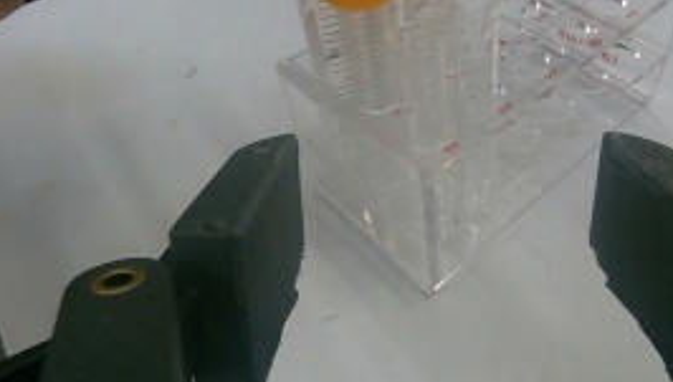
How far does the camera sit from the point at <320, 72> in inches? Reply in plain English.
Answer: 7.9 inches from the camera.
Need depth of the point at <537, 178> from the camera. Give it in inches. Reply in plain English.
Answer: Around 9.2 inches.
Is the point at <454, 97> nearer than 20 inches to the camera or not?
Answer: Yep.
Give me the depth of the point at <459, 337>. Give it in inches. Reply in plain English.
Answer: I'd estimate 7.9 inches.
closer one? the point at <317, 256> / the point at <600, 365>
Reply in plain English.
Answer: The closer one is the point at <600, 365>.
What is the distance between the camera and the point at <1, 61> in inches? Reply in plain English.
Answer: 14.4 inches.
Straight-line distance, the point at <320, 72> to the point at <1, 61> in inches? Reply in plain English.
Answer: About 10.2 inches, straight-line.
